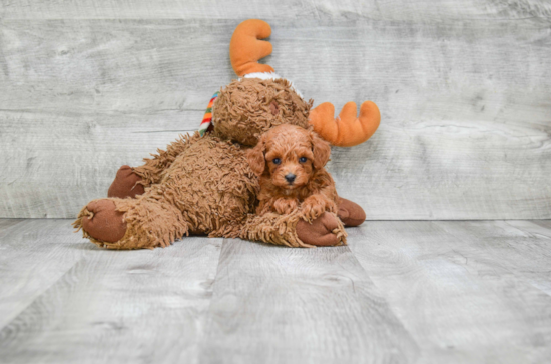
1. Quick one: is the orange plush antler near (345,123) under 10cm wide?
Yes
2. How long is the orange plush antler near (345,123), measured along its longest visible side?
9.9cm
